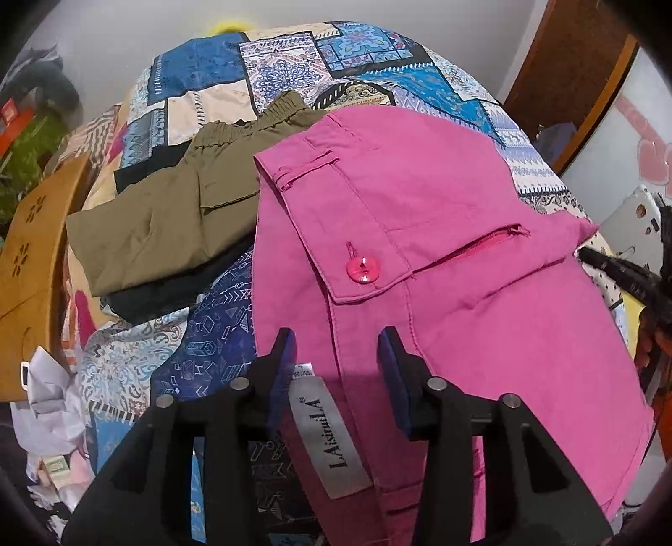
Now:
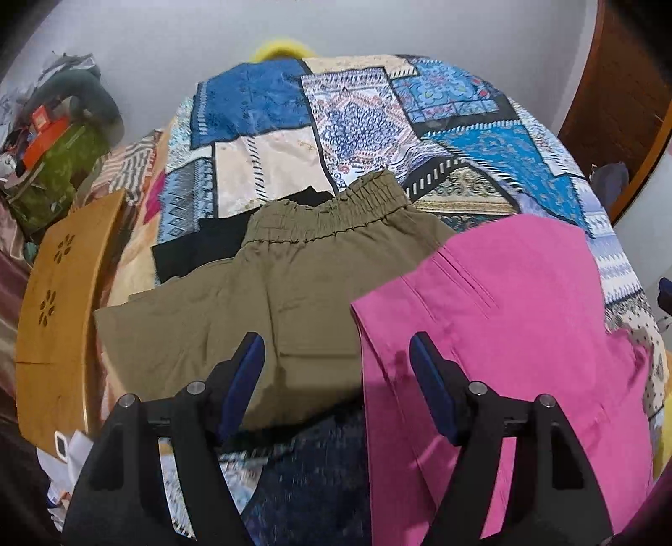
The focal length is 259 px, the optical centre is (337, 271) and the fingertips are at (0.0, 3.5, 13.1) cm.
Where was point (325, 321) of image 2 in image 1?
[237, 182]
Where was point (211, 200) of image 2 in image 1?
[163, 136]
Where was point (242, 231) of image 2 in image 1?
[185, 150]
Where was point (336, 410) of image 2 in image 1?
[247, 237]
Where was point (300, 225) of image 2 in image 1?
[226, 134]
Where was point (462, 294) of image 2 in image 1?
[344, 137]
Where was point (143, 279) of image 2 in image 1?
[104, 198]
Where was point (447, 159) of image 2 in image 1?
[347, 82]
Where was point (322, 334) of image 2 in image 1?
[234, 190]
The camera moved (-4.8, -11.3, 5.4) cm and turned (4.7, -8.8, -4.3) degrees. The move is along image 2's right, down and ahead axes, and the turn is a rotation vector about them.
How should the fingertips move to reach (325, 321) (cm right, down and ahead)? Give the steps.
In image 1: (237, 182)
Lens distortion: too large to triangulate
Depth ≈ 20.0 cm
Right of the camera = (x - centre x) * depth / focal length = (325 - 337) * 20.0 / 259 = -0.9 cm
Down from the camera = (y - centre y) * depth / focal length = (321 - 271) * 20.0 / 259 = 3.9 cm
From the fingertips = (right, down, depth) - fingertips = (-0.9, 3.9, 20.0) - (0.0, 3.5, 13.1) = (-0.9, 0.4, 6.9) cm
Between the fingers? no
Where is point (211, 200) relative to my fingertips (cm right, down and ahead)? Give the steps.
In image 1: (163, 136)
Lens distortion: too large to triangulate
Depth ≈ 29.6 cm
Right of the camera ≈ -16.2 cm
Down from the camera ≈ -9.0 cm
From the fingertips = (right, down, depth) - fingertips = (-16.2, -9.0, 29.6) - (0.0, 3.5, 13.1) = (-16.2, -12.5, 16.5) cm
Between the fingers? no
